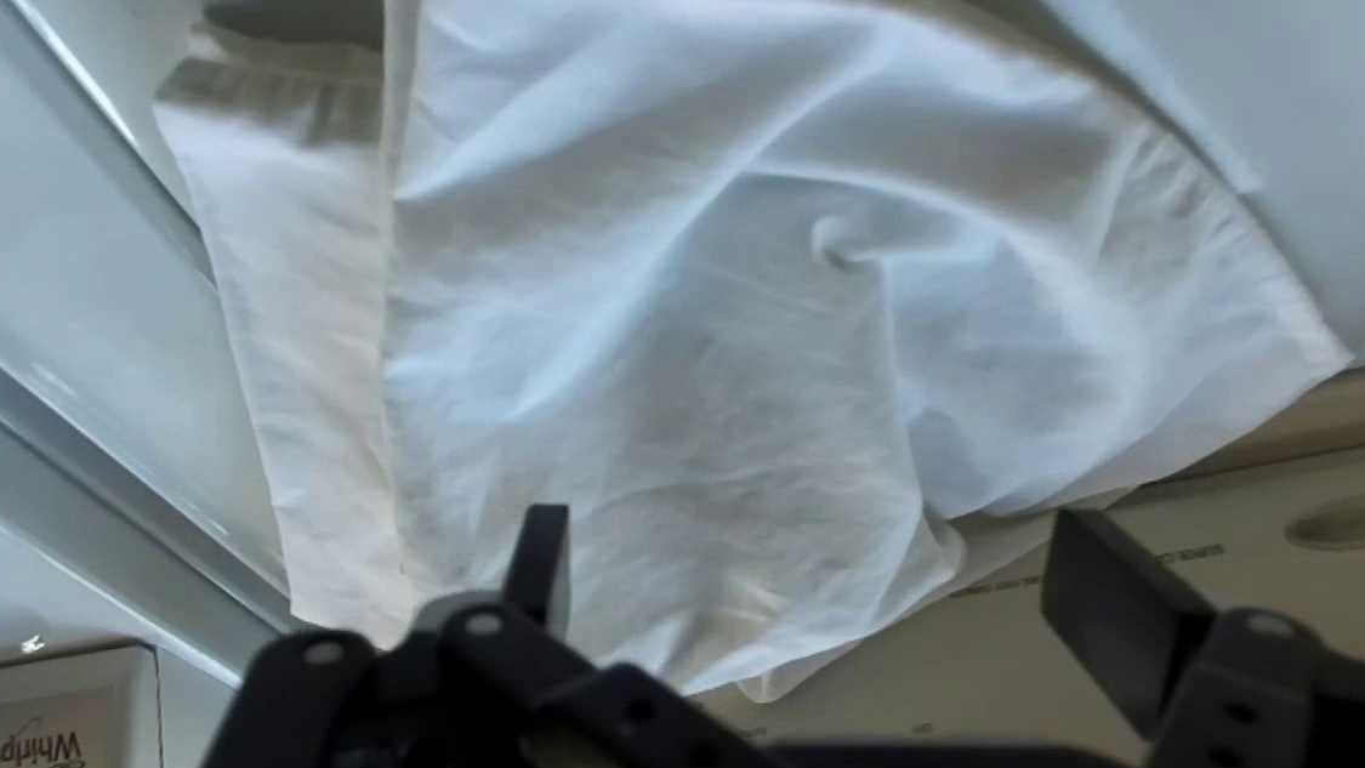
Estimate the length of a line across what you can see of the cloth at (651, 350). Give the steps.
Actual size: about 33.7 cm
Edges: (233, 350), (1346, 350)
Size in pixels = 1346 - 233 = 1113 px
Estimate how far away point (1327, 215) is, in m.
0.26
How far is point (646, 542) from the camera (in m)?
0.27
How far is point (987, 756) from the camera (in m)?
0.09
